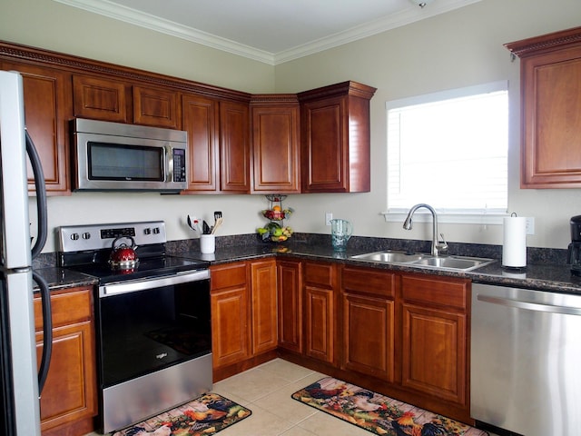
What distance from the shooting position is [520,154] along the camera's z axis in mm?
2479

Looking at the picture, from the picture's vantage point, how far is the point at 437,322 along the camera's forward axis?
2.58m

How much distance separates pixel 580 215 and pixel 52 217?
10.4 feet

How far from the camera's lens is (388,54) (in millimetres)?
3441

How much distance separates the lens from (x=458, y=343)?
2492 mm

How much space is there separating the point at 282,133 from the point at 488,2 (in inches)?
69.9

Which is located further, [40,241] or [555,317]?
[555,317]

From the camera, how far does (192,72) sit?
3684 millimetres

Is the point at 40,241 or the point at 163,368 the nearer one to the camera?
the point at 40,241

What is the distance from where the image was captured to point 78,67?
8.75 feet

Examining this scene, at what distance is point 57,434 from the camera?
2363 millimetres

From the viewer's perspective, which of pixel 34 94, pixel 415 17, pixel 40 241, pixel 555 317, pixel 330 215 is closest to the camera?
pixel 40 241

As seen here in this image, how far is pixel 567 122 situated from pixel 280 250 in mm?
2134

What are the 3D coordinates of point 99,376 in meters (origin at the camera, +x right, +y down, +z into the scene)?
(-1.08, 0.90, 2.45)

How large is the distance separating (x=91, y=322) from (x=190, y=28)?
2.46 meters

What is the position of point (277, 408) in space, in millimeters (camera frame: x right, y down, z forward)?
(-84, 1213, 2764)

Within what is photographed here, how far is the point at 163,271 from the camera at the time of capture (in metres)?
2.72

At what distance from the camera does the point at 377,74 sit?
11.6 ft

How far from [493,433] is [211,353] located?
1811mm

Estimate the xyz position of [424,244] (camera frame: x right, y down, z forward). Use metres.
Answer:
(1.00, 0.20, 3.25)

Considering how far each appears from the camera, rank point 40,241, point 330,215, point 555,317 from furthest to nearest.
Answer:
1. point 330,215
2. point 555,317
3. point 40,241

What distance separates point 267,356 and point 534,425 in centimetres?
196

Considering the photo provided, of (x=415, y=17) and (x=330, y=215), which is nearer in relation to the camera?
(x=415, y=17)
